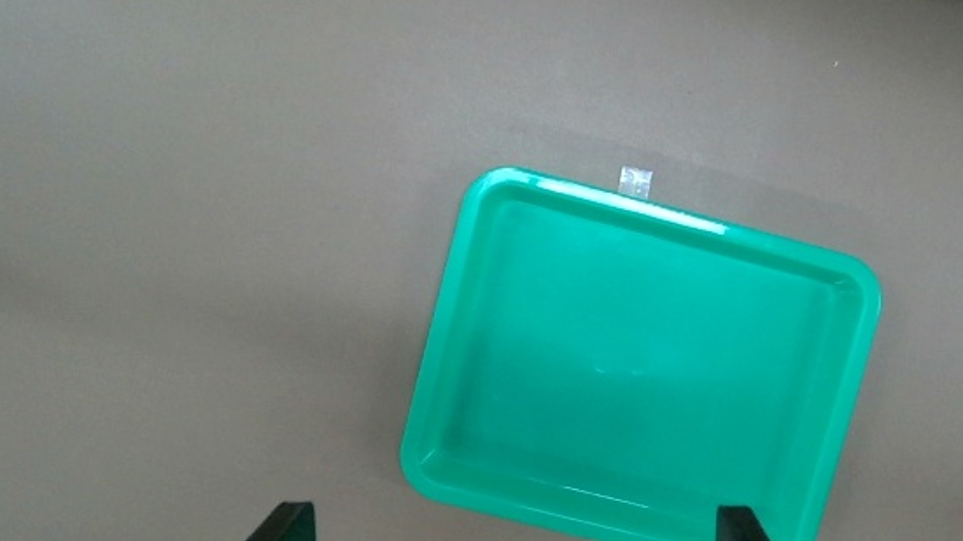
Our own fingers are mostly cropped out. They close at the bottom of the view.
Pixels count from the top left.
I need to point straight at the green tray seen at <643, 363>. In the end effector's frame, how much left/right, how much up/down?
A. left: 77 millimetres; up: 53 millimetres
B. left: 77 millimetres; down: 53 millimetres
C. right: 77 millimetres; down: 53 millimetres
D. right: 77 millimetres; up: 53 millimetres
C

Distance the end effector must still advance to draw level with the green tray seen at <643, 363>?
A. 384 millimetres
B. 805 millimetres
A

